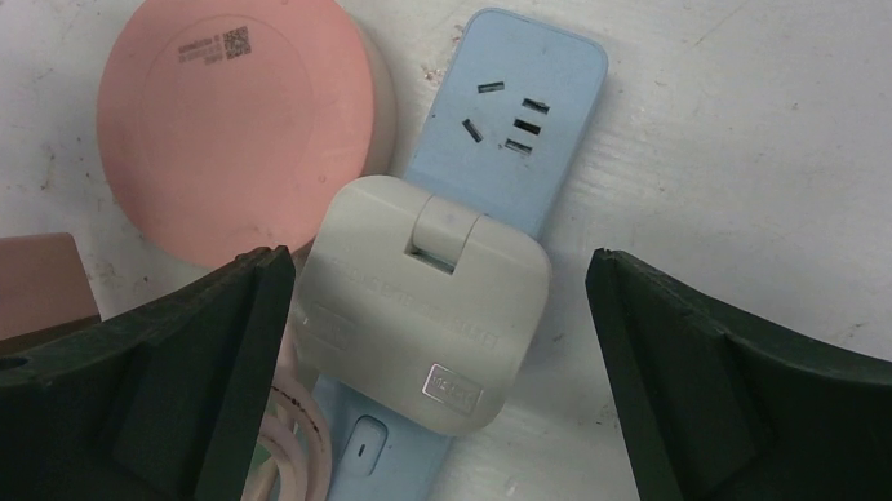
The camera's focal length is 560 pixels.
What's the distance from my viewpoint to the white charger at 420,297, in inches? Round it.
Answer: 6
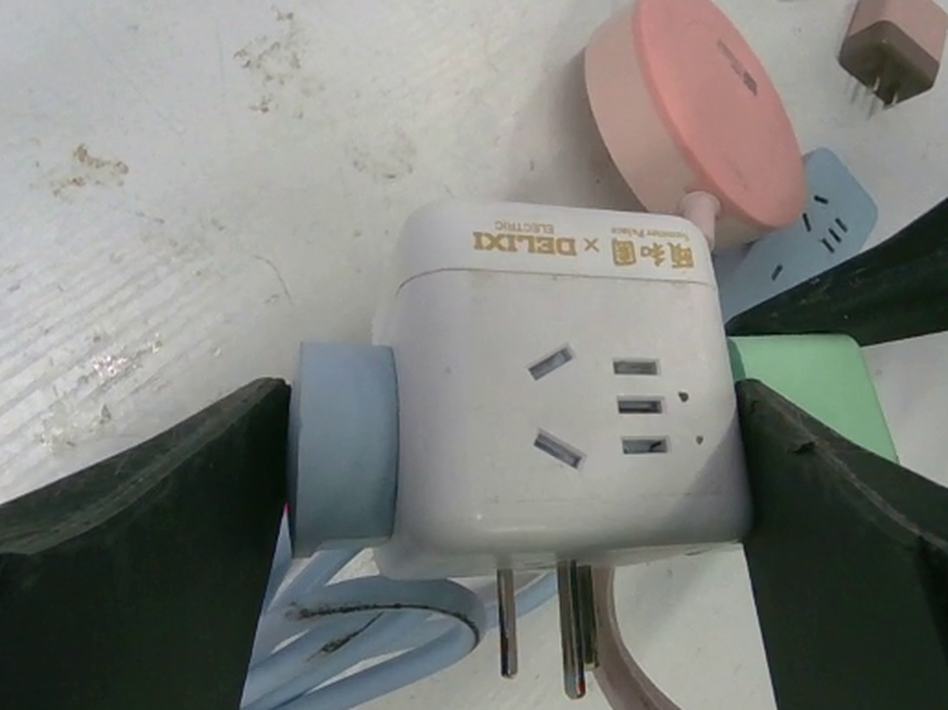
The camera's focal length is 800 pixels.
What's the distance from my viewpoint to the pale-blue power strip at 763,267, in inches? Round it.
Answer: 12
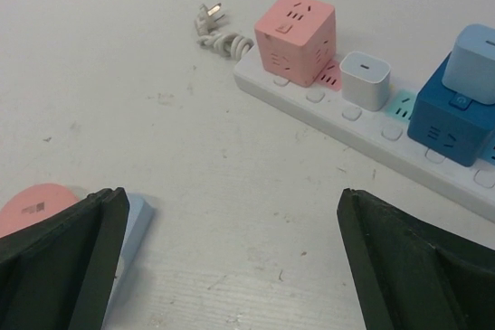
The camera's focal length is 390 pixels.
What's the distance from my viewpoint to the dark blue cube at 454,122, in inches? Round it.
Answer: 12
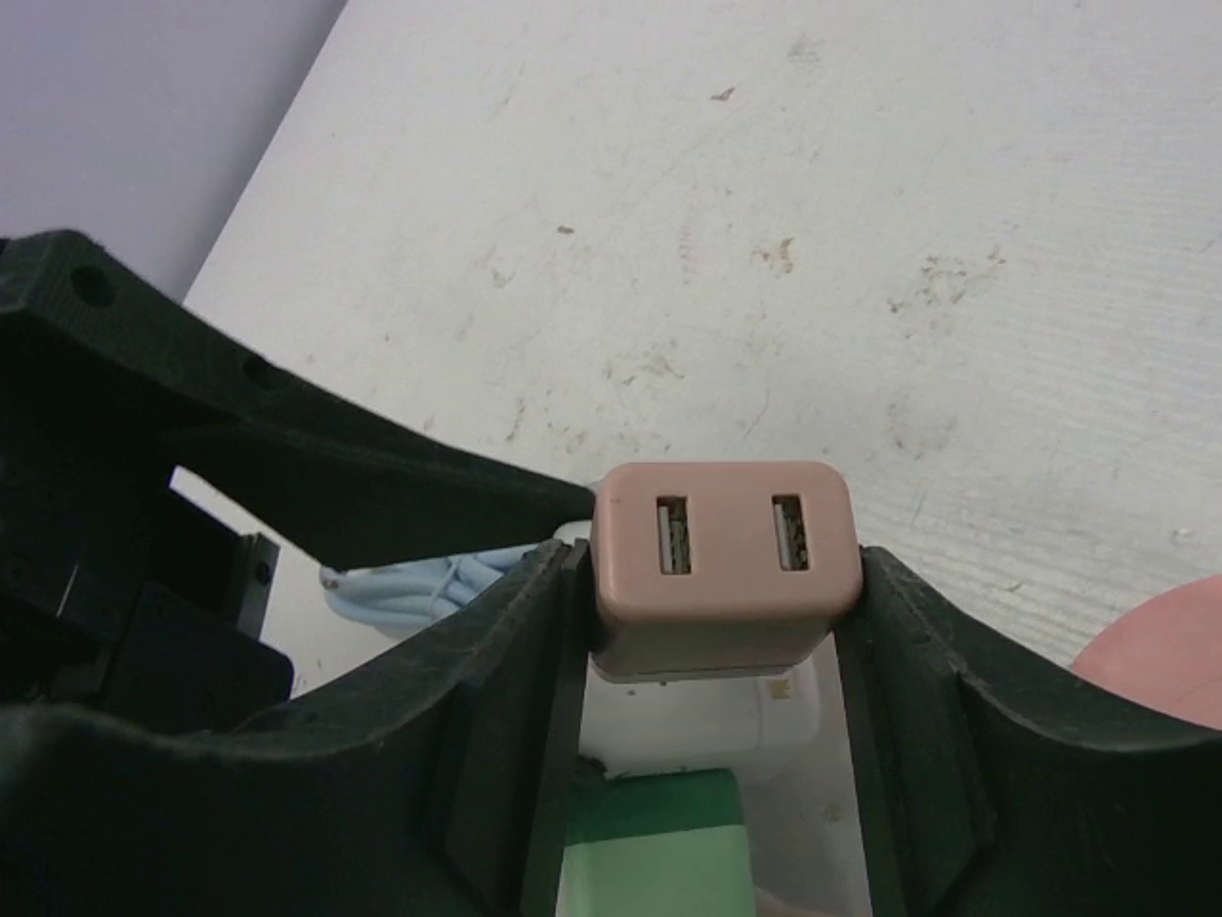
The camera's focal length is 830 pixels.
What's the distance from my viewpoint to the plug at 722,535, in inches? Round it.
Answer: 5
